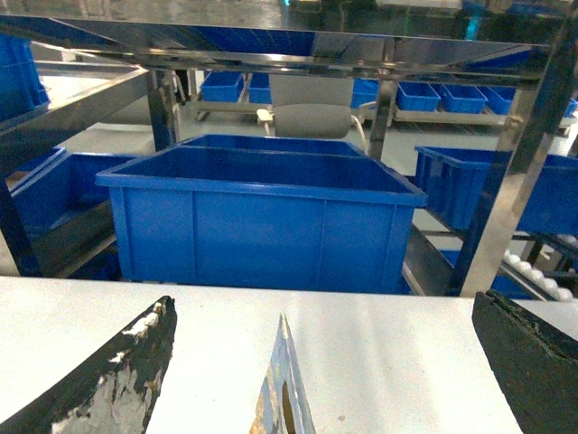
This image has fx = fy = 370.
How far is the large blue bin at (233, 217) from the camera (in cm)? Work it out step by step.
Physical span ≈ 42.7 cm
Edges: (113, 210), (408, 228)
Apparent span = √((408 − 113)² + (228 − 210)²) = 296 px
Depth = focal length × physical span ÷ apparent span = 370 × 42.7 ÷ 296 = 53.4 cm
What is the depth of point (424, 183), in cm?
108.5
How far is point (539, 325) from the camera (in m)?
0.08
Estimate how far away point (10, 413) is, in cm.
32.6
